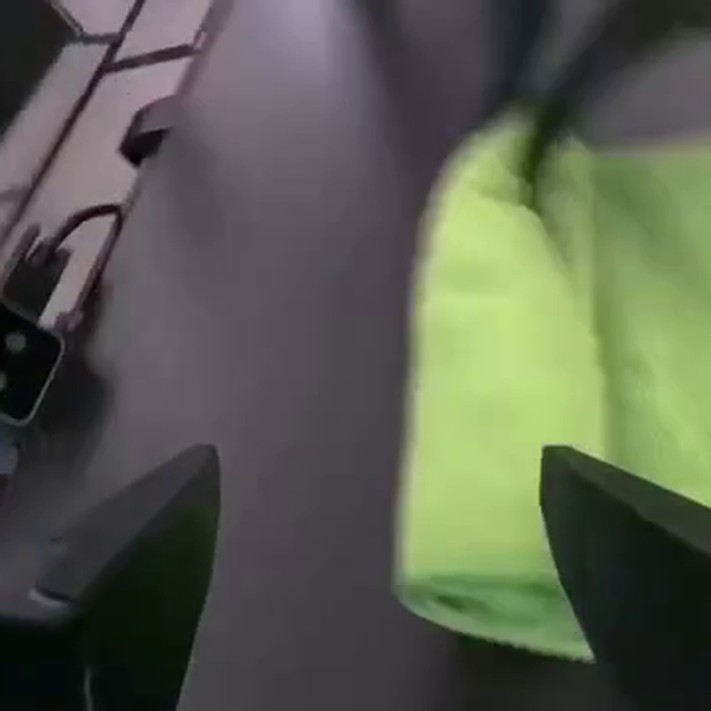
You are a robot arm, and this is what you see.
Input: Distance, please: fingertips to the towel @ (686, 322). Measure in cm. Number only.
Output: 11.2
